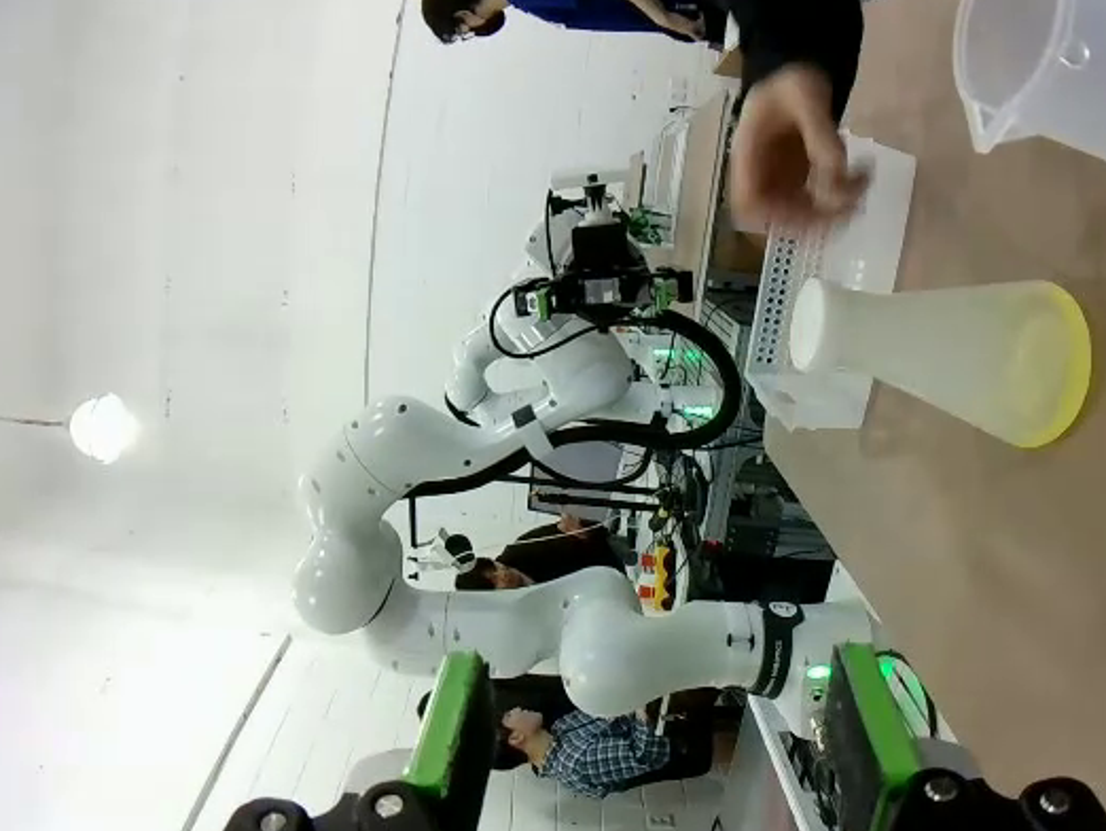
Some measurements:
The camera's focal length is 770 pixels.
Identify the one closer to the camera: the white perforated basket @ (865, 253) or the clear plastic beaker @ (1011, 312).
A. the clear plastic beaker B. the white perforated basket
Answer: A. the clear plastic beaker
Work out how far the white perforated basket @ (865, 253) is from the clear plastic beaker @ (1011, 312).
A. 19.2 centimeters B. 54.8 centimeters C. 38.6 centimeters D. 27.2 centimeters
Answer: D. 27.2 centimeters
